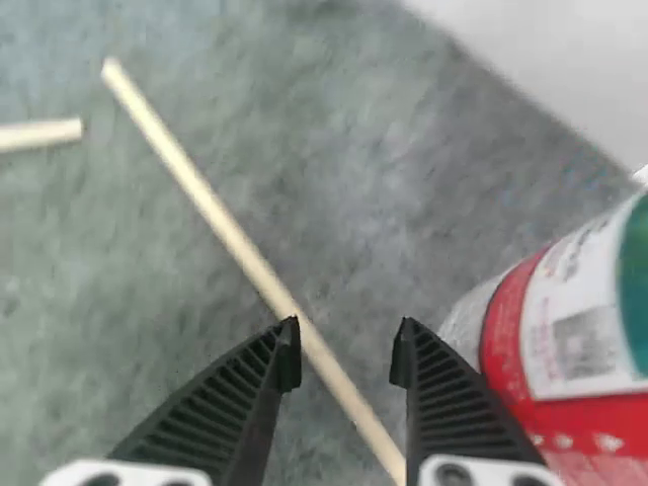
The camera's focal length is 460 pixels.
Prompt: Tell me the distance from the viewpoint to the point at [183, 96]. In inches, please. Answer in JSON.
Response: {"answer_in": 6.7}

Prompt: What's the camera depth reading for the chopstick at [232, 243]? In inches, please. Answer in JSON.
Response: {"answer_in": 5.6}

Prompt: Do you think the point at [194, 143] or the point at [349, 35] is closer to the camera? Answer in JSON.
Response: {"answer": "point at [194, 143]"}

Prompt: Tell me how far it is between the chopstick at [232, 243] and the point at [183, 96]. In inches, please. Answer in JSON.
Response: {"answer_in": 2.6}

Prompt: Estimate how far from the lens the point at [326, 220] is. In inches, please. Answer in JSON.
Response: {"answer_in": 6.3}

